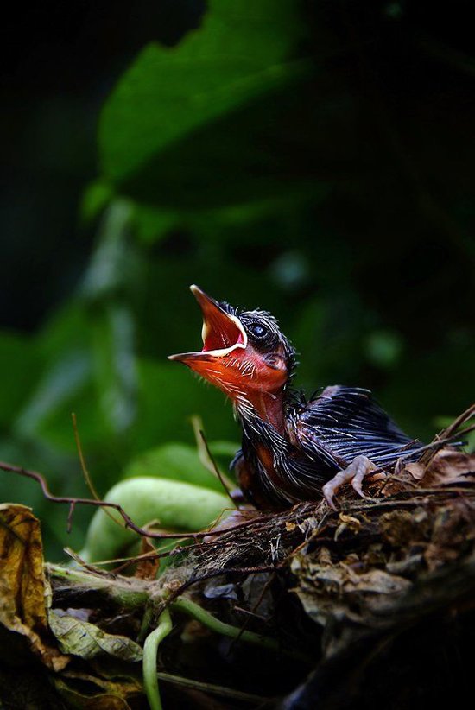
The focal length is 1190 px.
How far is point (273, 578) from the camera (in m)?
0.27
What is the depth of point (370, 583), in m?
0.25
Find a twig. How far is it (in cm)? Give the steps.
Pixel: (213, 689)
Edges: (156, 674), (270, 699)
Apparent size = √((270 - 156)² + (699 - 674)²) = 117 px
Actual size ≈ 2.7 cm
Depth = focal length · actual size / apparent size = 1190 · 2.7 / 117 = 27.5 cm
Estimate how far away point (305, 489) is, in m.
0.30
